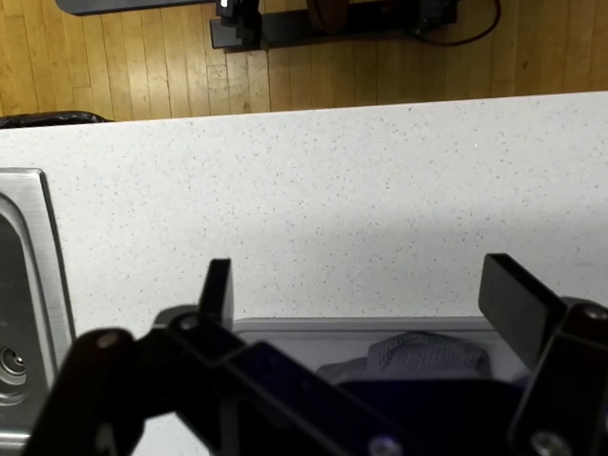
For this image, determine the depth of pixel 51,277. Report lengths in inches. Return JSON.
=> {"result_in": 19.8}
Which object, pixel 351,268 or pixel 449,66, has more distance to the camera? Return JSON.
=> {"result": "pixel 449,66"}
What's the depth to pixel 9,359 (inches)? Return JSON.
=> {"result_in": 29.1}
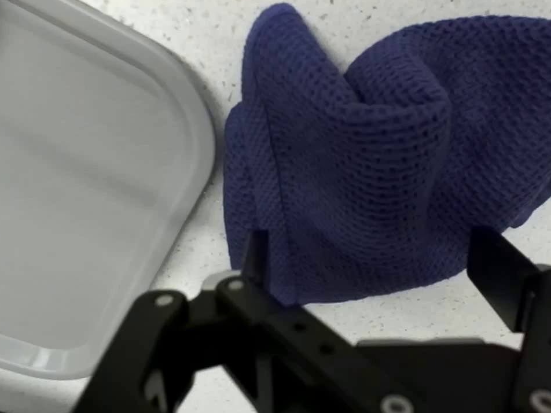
For this image, determine the depth of pixel 72,96. Report lengths in inches. Return JSON.
=> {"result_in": 8.8}
Which object, pixel 392,328 or pixel 239,25, has more distance to the camera? Return JSON.
=> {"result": "pixel 392,328"}
What's the depth to pixel 550,220 (inches)? Return JSON.
=> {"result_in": 10.0}
